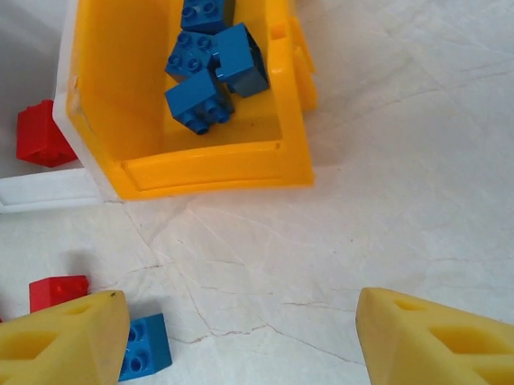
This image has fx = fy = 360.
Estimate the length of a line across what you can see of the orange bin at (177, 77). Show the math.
Actual size: about 12.4 cm
Edge pixels: (73, 77), (311, 77)
Size in the image = 311 - 73 = 238 px
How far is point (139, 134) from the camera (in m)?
0.226
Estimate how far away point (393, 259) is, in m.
0.182
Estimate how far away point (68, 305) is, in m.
0.081
